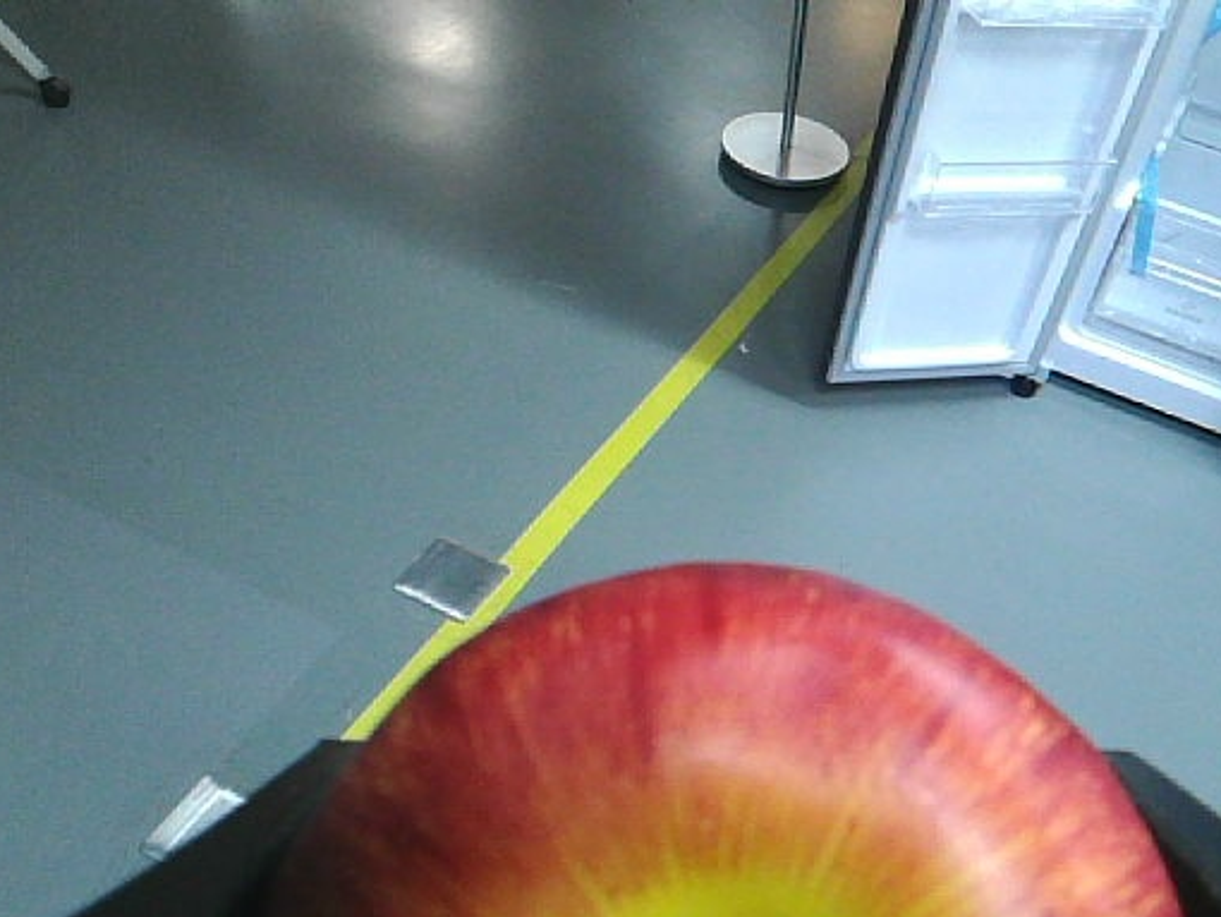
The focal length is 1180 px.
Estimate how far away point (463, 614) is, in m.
1.592
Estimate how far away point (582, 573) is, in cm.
166.9
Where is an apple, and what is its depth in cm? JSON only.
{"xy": [719, 860], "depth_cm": 8.5}
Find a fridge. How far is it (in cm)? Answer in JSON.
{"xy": [1128, 197], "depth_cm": 183.8}
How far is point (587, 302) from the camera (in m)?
2.105
